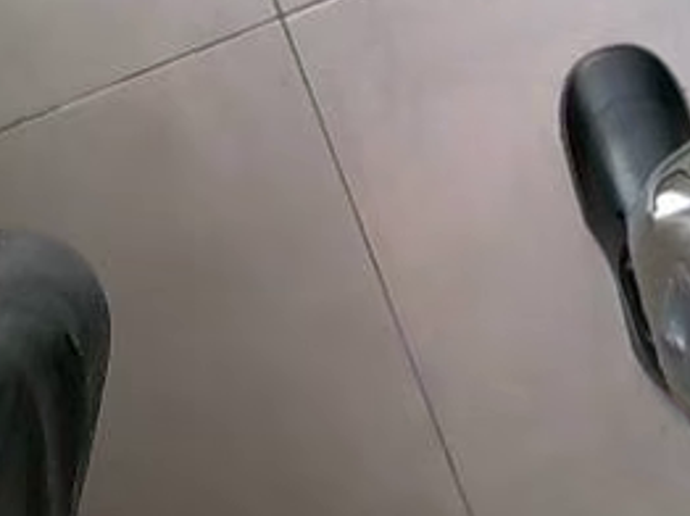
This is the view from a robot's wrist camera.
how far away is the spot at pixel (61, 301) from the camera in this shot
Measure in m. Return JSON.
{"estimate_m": 0.089}
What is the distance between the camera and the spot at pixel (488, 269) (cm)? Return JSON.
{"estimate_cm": 65.0}
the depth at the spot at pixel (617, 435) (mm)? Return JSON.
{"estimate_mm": 656}
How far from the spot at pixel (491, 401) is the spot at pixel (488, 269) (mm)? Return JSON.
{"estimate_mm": 84}
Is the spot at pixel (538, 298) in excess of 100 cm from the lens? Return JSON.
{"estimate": false}
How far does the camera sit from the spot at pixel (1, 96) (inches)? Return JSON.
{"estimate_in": 26.6}
